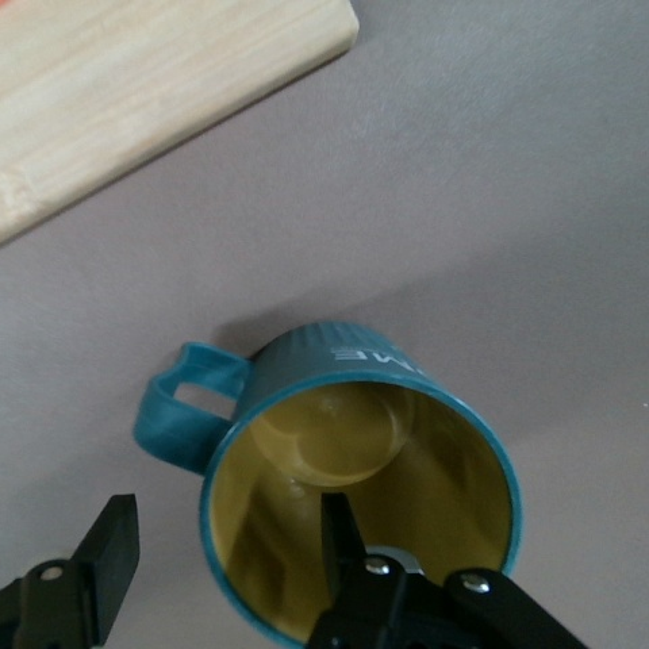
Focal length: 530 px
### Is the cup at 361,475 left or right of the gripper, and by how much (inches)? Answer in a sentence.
The TCP must translate sideways to align with the cup at 361,475, by 2.1 in right.

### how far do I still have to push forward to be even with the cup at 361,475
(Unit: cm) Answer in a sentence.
Counting only the direction the gripper points, the cup at 361,475 is ahead of the jaw tips by 5.3 cm.

